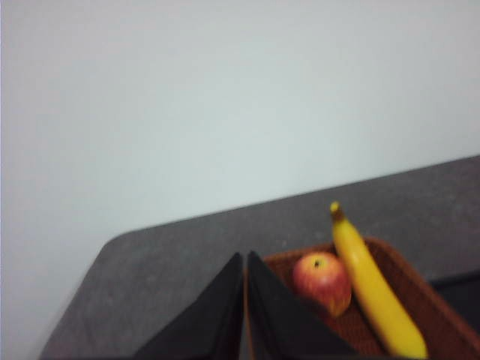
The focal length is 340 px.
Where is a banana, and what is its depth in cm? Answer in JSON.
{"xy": [399, 334], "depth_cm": 33.3}
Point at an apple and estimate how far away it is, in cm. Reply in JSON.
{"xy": [320, 277], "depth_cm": 39.0}
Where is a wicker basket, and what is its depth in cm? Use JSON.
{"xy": [451, 339], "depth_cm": 31.1}
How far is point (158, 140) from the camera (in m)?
0.72
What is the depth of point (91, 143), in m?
0.70
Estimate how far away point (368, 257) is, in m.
0.42
